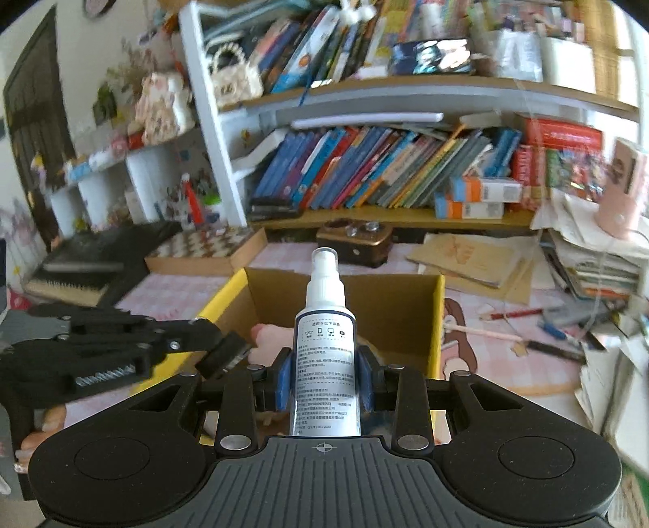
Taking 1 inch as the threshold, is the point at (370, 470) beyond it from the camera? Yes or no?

yes

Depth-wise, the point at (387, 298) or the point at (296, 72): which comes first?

It looks like the point at (387, 298) is nearer.

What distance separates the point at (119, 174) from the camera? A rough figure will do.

Approximately 42 inches.

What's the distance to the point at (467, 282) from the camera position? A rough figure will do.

18 inches or so.

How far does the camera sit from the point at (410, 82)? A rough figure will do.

18 inches.

